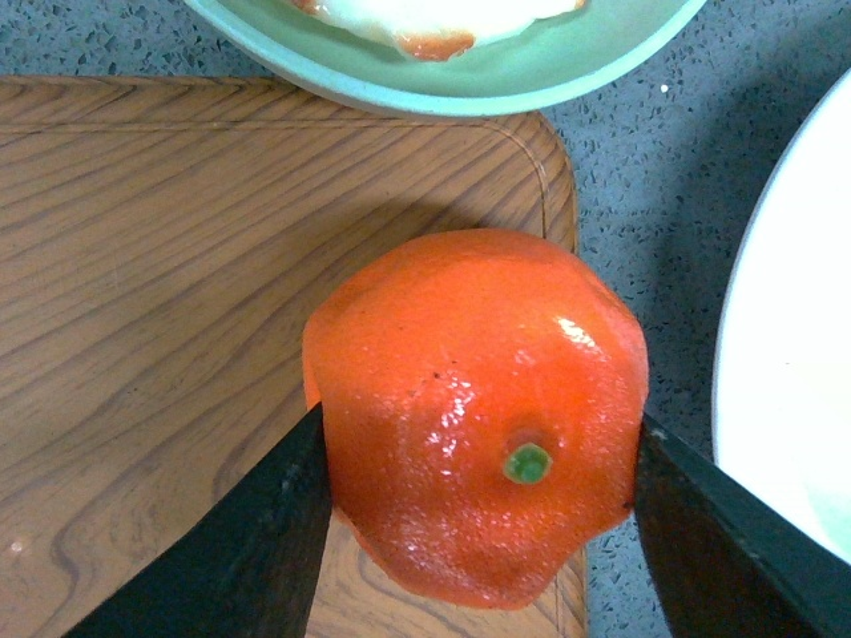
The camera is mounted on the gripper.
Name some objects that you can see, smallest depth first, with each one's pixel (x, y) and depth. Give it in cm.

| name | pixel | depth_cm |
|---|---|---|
| green bowl | [564, 57] | 11.0 |
| wooden cutting board | [168, 246] | 12.5 |
| white plate | [782, 380] | 14.9 |

